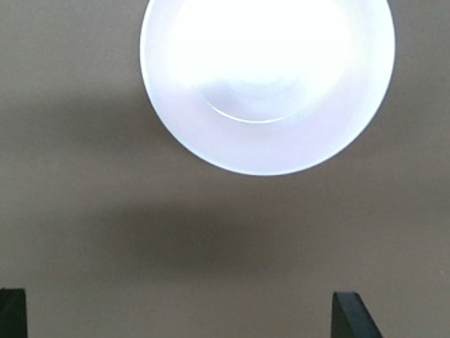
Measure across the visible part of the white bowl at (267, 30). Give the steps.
True size: about 12.0 cm
Opposite edges: (140, 48), (394, 48)
Apparent size = 394 - 140 = 254 px
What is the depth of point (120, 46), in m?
0.284
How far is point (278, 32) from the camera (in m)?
0.282
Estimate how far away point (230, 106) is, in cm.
28.7
